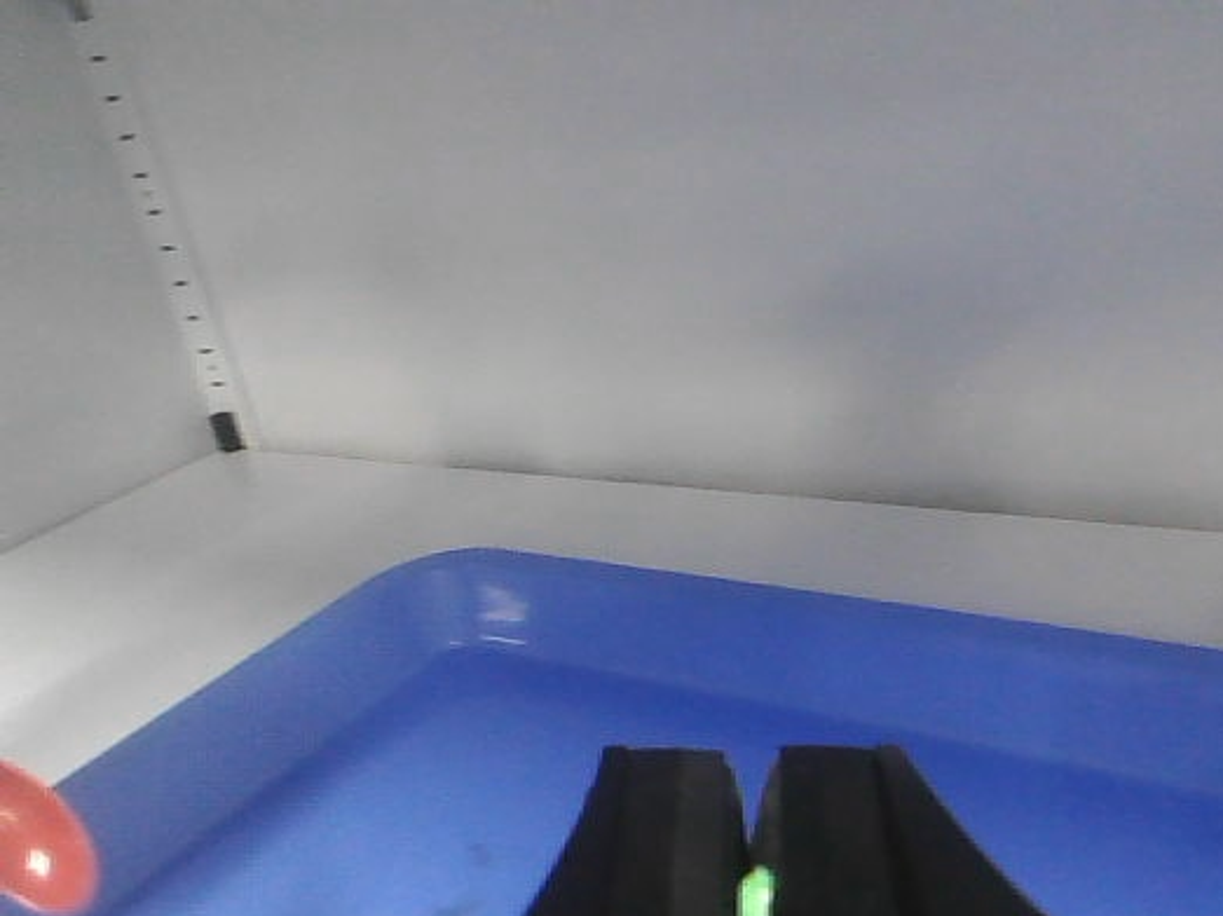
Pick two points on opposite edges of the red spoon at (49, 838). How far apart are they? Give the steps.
Actual size ~ 2.4 cm
Edges: (49, 785), (49, 912)
Size in pixels = 912 - 785 = 127 px
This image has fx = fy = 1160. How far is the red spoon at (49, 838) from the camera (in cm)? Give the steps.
Depth = focal length * actual size / size in pixels = 1160 * 2.4 / 127 = 21.9 cm
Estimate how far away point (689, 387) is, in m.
0.532
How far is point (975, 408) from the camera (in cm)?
46.8
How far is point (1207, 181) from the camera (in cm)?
39.1
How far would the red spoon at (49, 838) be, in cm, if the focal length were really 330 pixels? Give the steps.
Depth = focal length * actual size / size in pixels = 330 * 2.4 / 127 = 6.2 cm
